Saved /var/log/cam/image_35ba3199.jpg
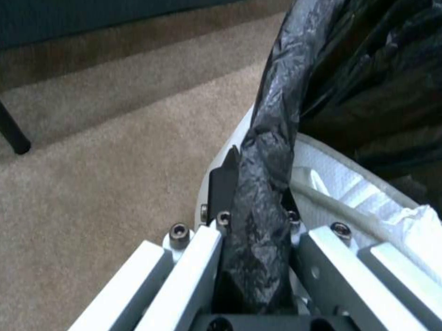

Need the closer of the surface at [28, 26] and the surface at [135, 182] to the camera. the surface at [28, 26]
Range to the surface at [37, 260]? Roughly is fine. 0.37 meters
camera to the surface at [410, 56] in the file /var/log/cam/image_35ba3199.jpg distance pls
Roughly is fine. 0.17 meters
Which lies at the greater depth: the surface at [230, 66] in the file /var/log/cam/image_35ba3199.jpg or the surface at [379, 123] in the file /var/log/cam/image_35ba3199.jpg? the surface at [230, 66] in the file /var/log/cam/image_35ba3199.jpg
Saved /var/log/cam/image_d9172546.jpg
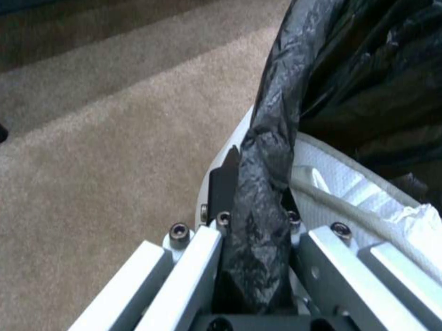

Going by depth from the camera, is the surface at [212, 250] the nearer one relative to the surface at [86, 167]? yes
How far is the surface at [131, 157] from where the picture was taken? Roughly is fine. 0.46 meters
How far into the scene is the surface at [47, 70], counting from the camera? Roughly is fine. 0.48 meters
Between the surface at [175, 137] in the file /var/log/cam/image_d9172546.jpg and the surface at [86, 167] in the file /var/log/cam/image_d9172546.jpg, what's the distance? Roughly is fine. 0.18 meters
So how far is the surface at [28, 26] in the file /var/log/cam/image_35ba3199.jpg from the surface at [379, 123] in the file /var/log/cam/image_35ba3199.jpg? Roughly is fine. 0.40 meters
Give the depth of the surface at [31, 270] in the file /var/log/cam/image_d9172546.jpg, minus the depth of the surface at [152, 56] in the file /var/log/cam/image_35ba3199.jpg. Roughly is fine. -0.23 meters
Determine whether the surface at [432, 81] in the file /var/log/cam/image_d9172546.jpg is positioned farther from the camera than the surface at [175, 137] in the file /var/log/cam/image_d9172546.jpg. no
